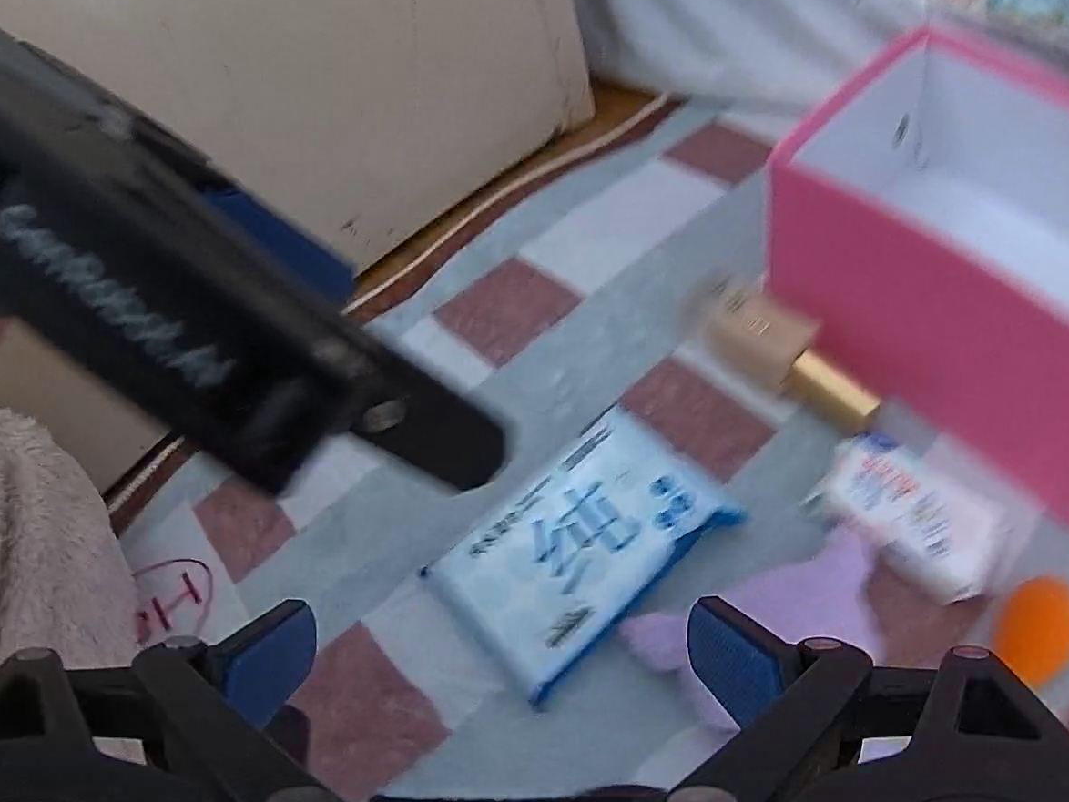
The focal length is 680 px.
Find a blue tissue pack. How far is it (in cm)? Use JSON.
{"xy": [582, 544], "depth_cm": 27.9}
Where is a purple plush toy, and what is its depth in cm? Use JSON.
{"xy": [809, 601], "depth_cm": 22.9}
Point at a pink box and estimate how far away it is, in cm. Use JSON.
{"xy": [991, 391], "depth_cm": 23.8}
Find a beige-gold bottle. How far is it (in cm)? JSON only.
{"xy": [791, 364], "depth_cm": 29.7}
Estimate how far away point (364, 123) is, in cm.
37.7
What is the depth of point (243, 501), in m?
0.363
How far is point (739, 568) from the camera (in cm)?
27.8
